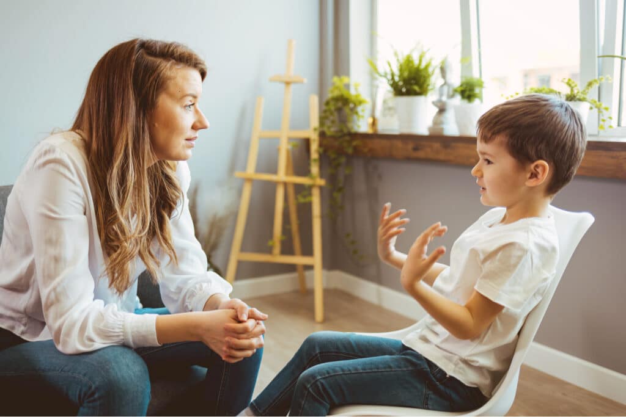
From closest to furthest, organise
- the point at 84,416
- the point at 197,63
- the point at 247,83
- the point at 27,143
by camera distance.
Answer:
the point at 84,416, the point at 197,63, the point at 27,143, the point at 247,83

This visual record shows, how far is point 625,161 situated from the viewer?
2.03 meters

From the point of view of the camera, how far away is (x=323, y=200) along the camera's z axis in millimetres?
3691

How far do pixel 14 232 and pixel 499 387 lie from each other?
3.65ft

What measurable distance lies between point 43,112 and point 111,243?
169cm

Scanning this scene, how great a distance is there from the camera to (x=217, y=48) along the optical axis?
10.6 ft

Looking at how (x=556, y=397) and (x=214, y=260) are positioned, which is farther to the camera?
(x=214, y=260)

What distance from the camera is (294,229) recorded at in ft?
11.3

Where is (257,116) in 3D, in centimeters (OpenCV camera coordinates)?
(-29, -48, 324)

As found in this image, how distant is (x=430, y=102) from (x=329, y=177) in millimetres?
767

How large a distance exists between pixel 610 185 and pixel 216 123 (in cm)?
194

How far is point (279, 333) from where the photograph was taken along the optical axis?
2.96 metres

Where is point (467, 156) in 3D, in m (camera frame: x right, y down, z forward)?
(0.66, -0.22, 2.61)

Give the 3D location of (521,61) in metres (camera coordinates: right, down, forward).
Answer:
(0.95, -0.67, 2.79)

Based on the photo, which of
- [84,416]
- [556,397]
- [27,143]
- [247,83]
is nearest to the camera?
[84,416]

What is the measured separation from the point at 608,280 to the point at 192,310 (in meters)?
1.54

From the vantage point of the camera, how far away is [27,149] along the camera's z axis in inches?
109

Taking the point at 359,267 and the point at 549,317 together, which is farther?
the point at 359,267

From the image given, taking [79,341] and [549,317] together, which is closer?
[79,341]

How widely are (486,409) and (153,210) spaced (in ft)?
2.96

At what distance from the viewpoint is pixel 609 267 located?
2234 mm

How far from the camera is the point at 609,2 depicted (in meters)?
2.37

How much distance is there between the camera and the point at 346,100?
329 centimetres
